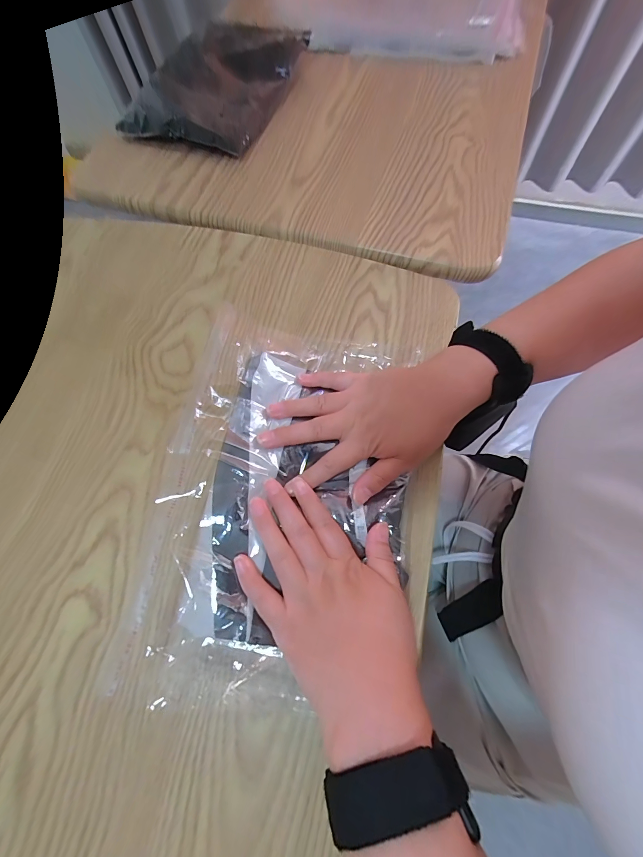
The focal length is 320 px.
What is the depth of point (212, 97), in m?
0.46
